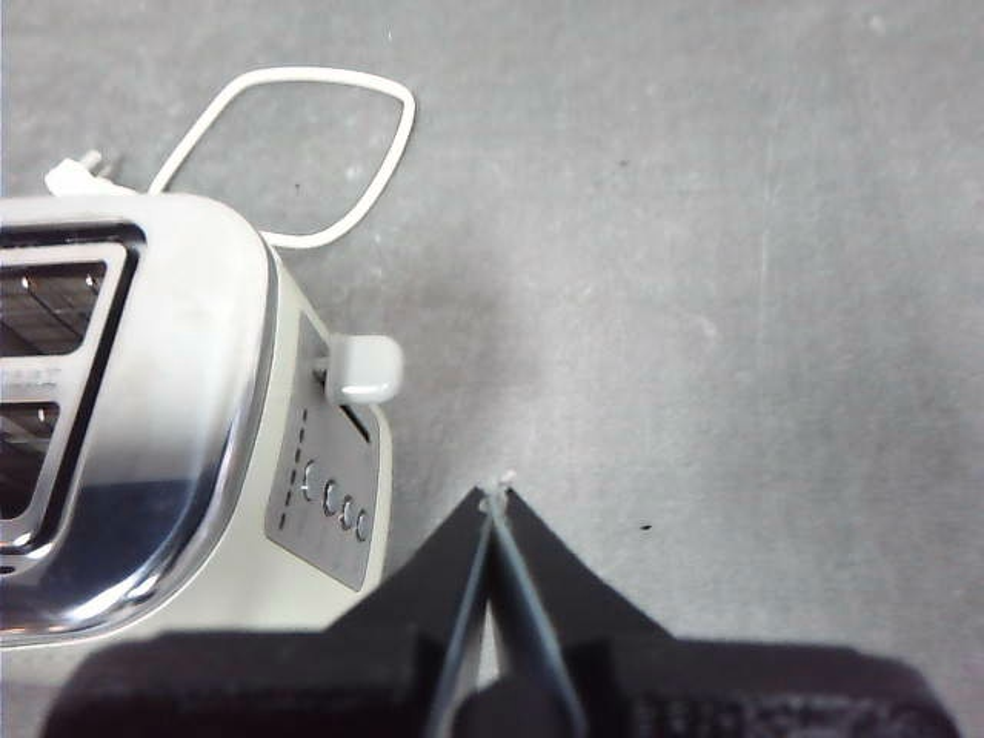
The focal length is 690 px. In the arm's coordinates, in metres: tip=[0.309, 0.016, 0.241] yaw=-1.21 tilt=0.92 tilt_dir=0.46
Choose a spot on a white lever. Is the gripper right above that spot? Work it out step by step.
White lever: pixel (365, 371)
Going straight down, the gripper lands at: (557, 669)
Offset right in the picture: about -0.064 m
Offset up in the picture: about 0.085 m
Picture right, in the arm's axes = (cos(yaw), sin(yaw)) = (cos(-1.21), sin(-1.21)) = (0.353, -0.936)
Picture up, in the arm's axes = (-sin(yaw), cos(yaw)) = (0.936, 0.353)
Move = offset right * picture right + offset up * picture up = -0.064 * (0.353, -0.936) + 0.085 * (0.936, 0.353) = (0.057, 0.090) m
New position = tip + move = (0.309, 0.016) + (0.057, 0.090) = (0.366, 0.106) m
Length of the move = sqrt(0.057^2 + 0.090^2) = 0.107 m
Lined up (within 0.02 m)? 0.107 >= 0.02, so no
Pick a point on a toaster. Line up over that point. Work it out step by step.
Toaster: pixel (140, 446)
Going straight down, the gripper lands at: (557, 669)
Offset right in the picture: about -0.112 m
Offset up in the picture: about 0.036 m
Picture right, in the arm's axes = (cos(yaw), sin(yaw)) = (cos(-1.21), sin(-1.21)) = (0.353, -0.936)
Picture up, in the arm's axes = (-sin(yaw), cos(yaw)) = (0.936, 0.353)
Move = offset right * picture right + offset up * picture up = -0.112 * (0.353, -0.936) + 0.036 * (0.936, 0.353) = (-0.006, 0.118) m
New position = tip + move = (0.309, 0.016) + (-0.006, 0.118) = (0.303, 0.134) m
Length of the move = sqrt((-0.006)^2 + 0.118^2) = 0.118 m
Lined up before moving (within 0.02 m)? 0.118 >= 0.02, so no
